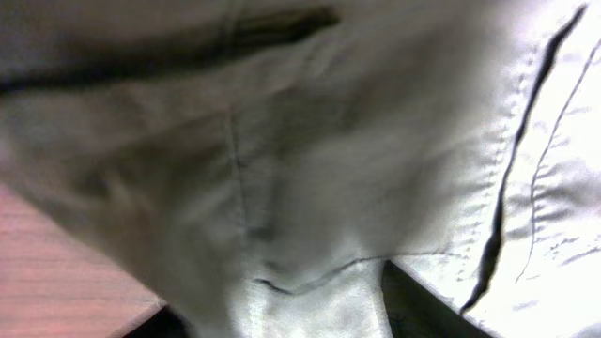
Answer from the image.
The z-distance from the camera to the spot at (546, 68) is 87 millimeters.
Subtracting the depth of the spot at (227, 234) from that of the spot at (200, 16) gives -25 millimeters.
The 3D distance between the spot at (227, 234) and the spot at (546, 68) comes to 104 millimeters.
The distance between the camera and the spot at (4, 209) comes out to 71 millimeters.
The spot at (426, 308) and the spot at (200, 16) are 77 millimeters apart.
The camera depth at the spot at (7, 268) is 77 millimeters.
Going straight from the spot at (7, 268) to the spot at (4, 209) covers 18 millimeters.
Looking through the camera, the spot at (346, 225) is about 96 millimeters away.
